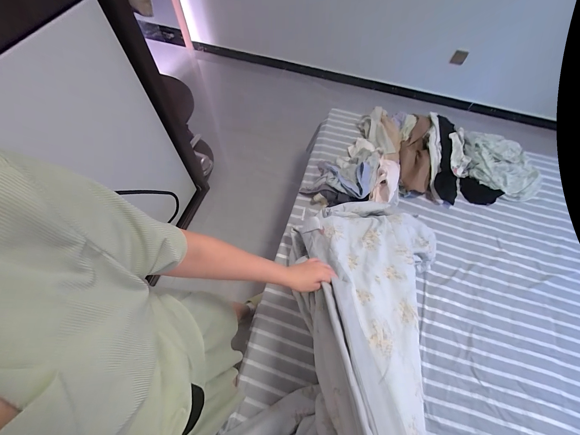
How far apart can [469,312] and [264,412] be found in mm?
736

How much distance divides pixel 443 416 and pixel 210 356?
719mm

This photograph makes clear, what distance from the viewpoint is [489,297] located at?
0.853m

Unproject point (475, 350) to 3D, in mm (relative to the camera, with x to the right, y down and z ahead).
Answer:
(600, 431, 788)

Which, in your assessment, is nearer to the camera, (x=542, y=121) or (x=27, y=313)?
(x=27, y=313)

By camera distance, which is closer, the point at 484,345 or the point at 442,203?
the point at 484,345

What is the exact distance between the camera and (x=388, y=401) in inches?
14.26

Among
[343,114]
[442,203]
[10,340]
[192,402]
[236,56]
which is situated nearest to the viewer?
[10,340]

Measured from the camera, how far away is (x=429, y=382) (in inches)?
29.43

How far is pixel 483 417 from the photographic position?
70.8 centimetres

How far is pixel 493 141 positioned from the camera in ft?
3.578

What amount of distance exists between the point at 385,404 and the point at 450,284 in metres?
0.687

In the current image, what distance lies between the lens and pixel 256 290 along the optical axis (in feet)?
4.519

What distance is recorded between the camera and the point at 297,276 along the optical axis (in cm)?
50.3

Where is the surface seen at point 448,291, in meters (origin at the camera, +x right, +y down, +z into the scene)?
(0.564, 0.263, 0.867)

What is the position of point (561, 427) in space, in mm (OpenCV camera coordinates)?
(789, 610, 708)

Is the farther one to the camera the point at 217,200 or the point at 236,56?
the point at 236,56

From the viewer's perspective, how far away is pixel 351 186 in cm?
93.1

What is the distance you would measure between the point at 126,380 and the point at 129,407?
0.023 meters

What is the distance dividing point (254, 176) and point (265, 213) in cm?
27.8

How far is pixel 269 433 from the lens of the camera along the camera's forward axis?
0.620 metres

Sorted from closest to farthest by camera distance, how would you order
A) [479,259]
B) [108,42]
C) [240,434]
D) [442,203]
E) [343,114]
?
1. [240,434]
2. [108,42]
3. [479,259]
4. [442,203]
5. [343,114]

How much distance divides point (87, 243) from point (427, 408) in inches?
36.83
